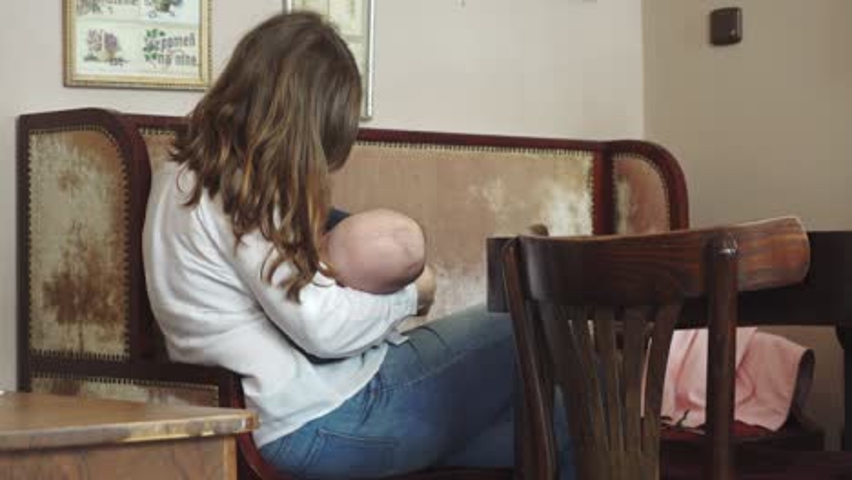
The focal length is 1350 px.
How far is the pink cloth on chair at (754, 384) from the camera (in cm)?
309.0
